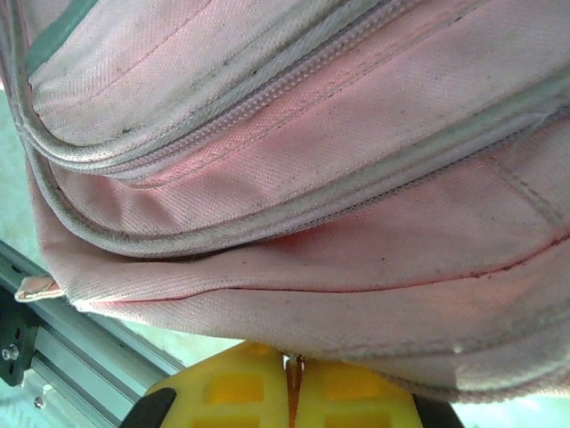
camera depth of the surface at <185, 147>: 87 millimetres
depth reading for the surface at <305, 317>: 68 millimetres
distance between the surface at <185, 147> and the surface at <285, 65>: 31 millimetres
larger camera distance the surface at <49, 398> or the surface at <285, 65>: the surface at <49, 398>
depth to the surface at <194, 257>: 89 millimetres
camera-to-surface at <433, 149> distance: 71 millimetres
